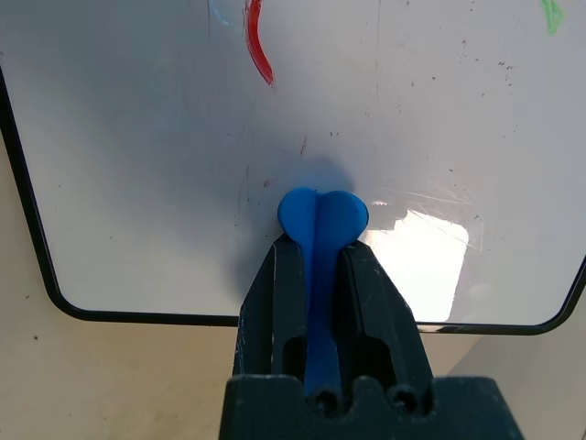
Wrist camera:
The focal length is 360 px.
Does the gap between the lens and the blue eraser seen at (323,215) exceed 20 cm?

Nope

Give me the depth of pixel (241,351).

~7.8 cm

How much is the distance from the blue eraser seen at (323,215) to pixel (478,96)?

~7.0 cm

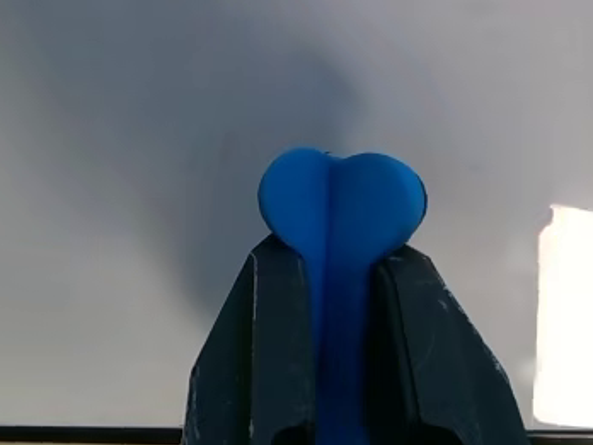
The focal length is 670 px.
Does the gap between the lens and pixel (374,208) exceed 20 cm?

Nope

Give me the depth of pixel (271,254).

~10.5 cm

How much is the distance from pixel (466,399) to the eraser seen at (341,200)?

~3.9 cm

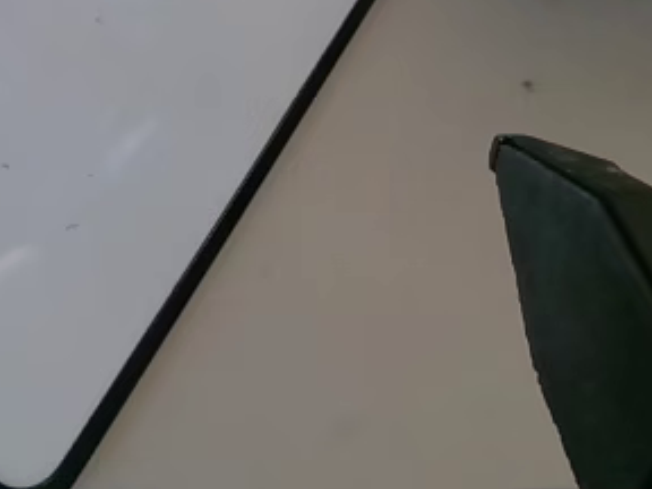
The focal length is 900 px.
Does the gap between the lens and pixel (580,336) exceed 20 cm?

Nope

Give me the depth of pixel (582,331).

~10.5 cm

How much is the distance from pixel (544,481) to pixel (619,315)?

~11.9 cm

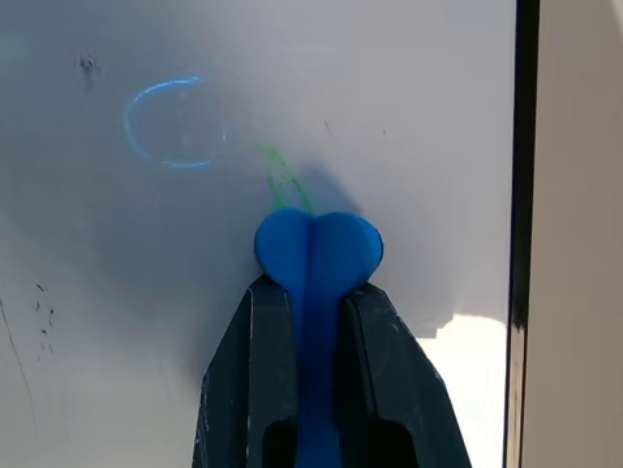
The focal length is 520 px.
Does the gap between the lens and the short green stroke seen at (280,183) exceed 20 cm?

Nope

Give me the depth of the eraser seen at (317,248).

~11.2 cm

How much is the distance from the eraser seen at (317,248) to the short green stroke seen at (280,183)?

~3.2 cm

